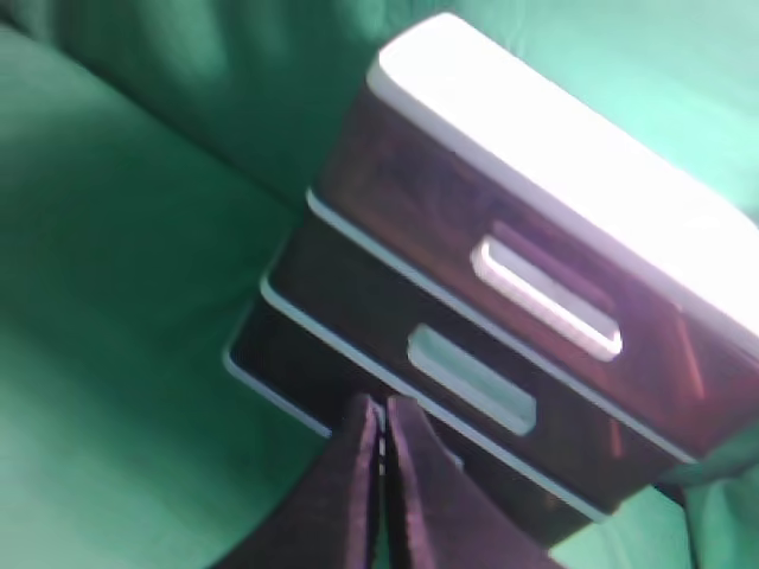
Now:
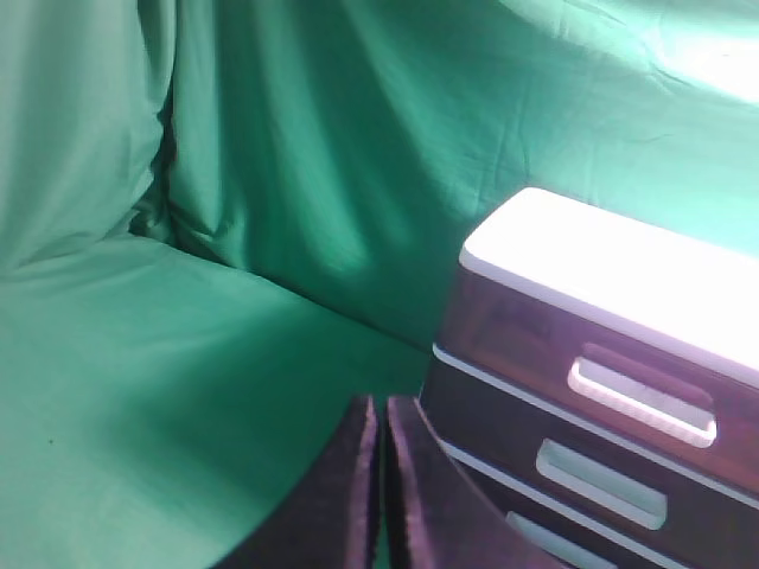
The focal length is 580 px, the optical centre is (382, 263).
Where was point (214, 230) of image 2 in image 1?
out of view
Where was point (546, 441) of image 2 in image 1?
[421, 326]
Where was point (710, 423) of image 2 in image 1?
[616, 334]
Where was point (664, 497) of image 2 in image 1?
[533, 400]
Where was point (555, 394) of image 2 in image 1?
[446, 274]
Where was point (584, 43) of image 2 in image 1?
out of view
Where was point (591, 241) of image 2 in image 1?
[518, 96]
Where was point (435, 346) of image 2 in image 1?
[311, 194]
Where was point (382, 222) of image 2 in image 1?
[252, 18]
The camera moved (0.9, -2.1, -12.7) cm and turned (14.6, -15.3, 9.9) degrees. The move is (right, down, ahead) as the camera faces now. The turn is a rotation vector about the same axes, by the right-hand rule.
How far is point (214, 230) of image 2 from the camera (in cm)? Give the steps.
Same point in image 1: out of view, so can't triangulate
Estimated depth: about 86.8 cm
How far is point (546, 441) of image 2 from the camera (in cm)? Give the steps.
Same point in image 1: (421, 326)
Lens distortion: small
With the camera's turn undone = (421, 326) rotated by (-14.6, 15.3, -9.9) degrees = (617, 469)
Disparity in x = 617 - 546 = 71 px
Pixels from centre = 617 - 382 = 235 px
Depth = (focal length * move right - pixels from centre * move ahead) / disparity = (580 * 0.9 - 235 * (-12.7)) / 71 = (522 - (-2984.5)) / 71 = 3506.5 / 71 = 49.4 cm
